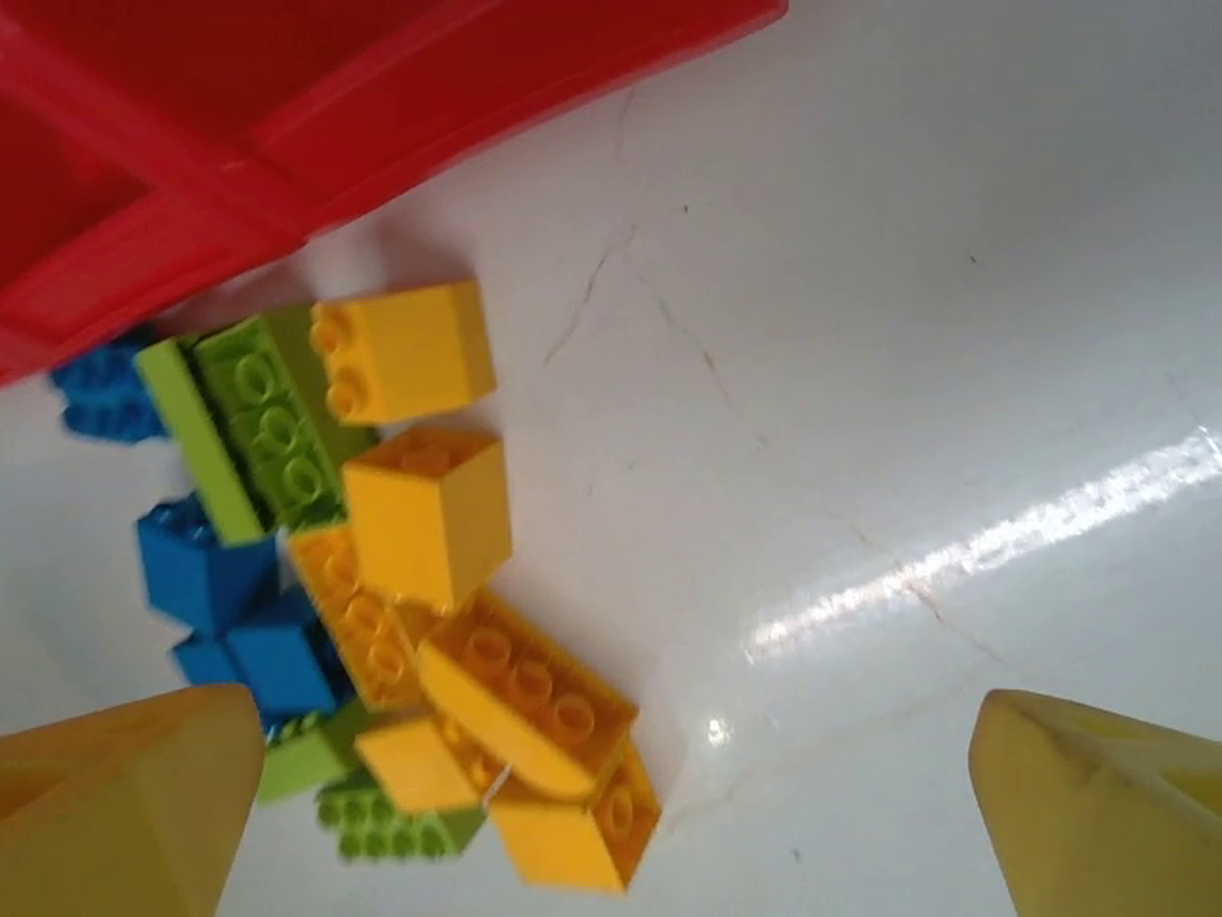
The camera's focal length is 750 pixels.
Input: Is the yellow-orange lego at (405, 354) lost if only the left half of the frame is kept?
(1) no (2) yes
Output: (1)
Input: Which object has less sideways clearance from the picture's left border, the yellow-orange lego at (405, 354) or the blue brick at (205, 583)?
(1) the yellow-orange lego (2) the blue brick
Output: (2)
